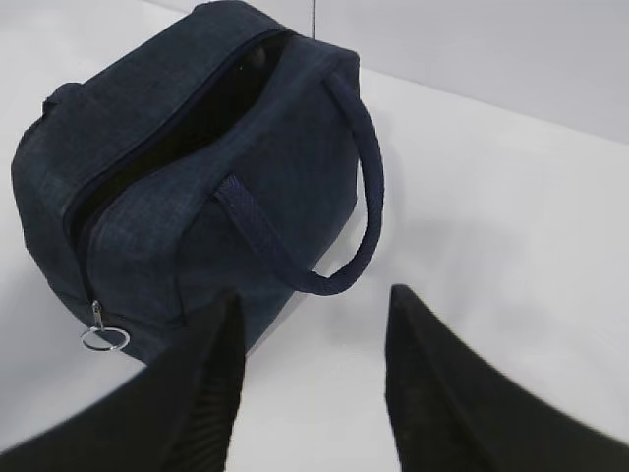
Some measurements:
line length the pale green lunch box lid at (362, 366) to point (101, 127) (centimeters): no pale green lunch box lid in this image
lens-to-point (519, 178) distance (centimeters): 50.8
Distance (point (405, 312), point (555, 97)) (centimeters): 52.9
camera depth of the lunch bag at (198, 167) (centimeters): 25.1
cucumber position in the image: can't see any cucumber
